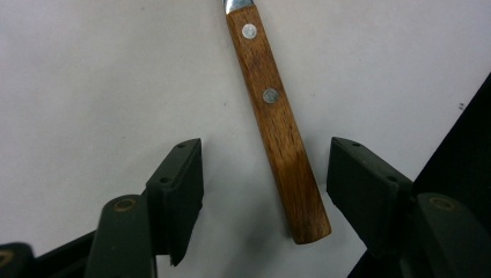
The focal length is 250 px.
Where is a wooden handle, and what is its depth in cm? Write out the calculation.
Location: (278, 122)
Opposite edges: (258, 124), (292, 113)
Size in pixels = √((292 - 258)² + (124 - 113)²) = 36 px
Real size ≈ 1.4 cm
Depth = focal length · real size / size in pixels = 250 · 1.4 / 36 = 9.7 cm
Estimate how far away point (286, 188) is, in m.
0.099
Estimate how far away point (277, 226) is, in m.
0.109
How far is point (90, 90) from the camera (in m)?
0.109
